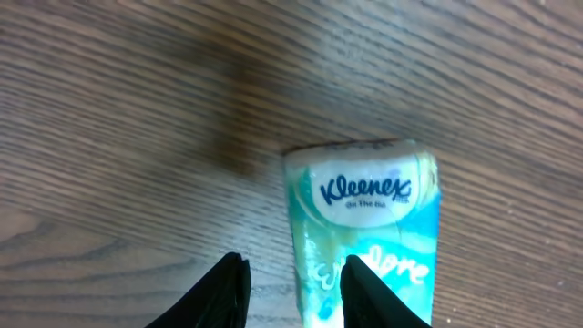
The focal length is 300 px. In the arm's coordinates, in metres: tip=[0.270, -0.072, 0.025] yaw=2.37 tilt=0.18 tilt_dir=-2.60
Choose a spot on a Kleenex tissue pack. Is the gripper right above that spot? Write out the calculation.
Kleenex tissue pack: at (365, 214)
Going straight down, the gripper lands at: (288, 244)
Gap right in the picture: about 0.026 m
Gap up in the picture: about 0.014 m
Picture right, in the arm's axes = (cos(yaw), sin(yaw)) = (cos(2.37), sin(2.37)) = (-0.717, 0.697)
Picture up, in the arm's axes = (-sin(yaw), cos(yaw)) = (-0.697, -0.717)
Move = gap right * picture right + gap up * picture up = 0.026 * (-0.717, 0.697) + 0.014 * (-0.697, -0.717) = (-0.028, 0.008) m
Goal = tip + move = (0.270, -0.072) + (-0.028, 0.008) = (0.242, -0.064) m
Distance to move = sqrt((-0.028)^2 + 0.008^2) = 0.029 m
Lined up (within 0.02 m)? 0.029 >= 0.02, so no
